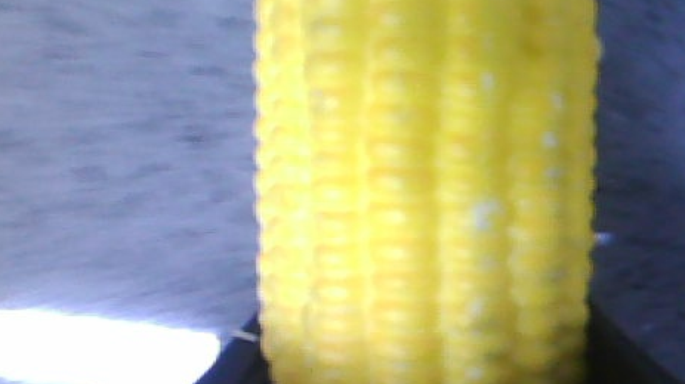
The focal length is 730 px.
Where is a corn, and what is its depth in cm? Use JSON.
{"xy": [425, 68], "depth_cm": 8.4}
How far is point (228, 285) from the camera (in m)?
0.17
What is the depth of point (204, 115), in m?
0.17
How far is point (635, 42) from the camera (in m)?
0.17
